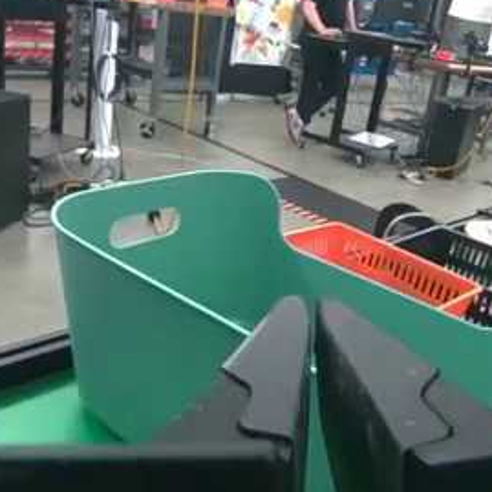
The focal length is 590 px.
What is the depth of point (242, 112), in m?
5.572
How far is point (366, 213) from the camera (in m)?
3.379
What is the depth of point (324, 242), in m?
0.544
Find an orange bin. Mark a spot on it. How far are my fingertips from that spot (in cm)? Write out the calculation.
Where the fingertips would meet: at (314, 323), depth ≈ 11.0 cm
Orange bin: at (346, 247), depth ≈ 54.8 cm
Ahead = object depth - fingertip depth = 54.8 - 11.0 = 43.8 cm
Right of the fingertips ≈ 7.0 cm
Down from the fingertips ≈ 0.7 cm
Total distance = sqrt(ahead^2 + right^2 + down^2) = sqrt(43.8^2 + 7.0^2 + 0.7^2) = 44.4 cm
